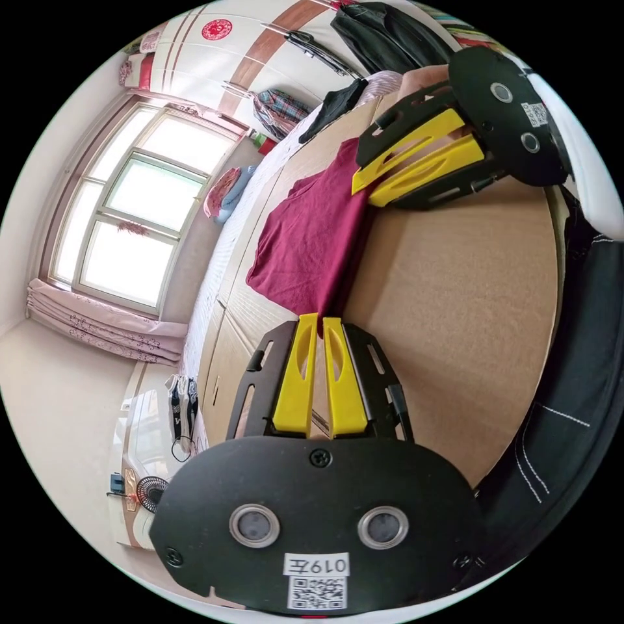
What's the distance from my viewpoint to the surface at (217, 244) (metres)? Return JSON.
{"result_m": 2.58}
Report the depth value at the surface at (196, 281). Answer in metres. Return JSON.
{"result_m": 2.87}
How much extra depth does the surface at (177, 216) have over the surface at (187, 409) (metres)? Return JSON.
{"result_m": 1.38}
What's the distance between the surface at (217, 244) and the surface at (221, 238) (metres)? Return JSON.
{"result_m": 0.33}
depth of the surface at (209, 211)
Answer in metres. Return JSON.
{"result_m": 2.25}
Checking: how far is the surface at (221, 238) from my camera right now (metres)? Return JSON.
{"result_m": 2.33}
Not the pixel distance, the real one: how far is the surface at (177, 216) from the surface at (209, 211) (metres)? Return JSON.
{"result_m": 1.05}
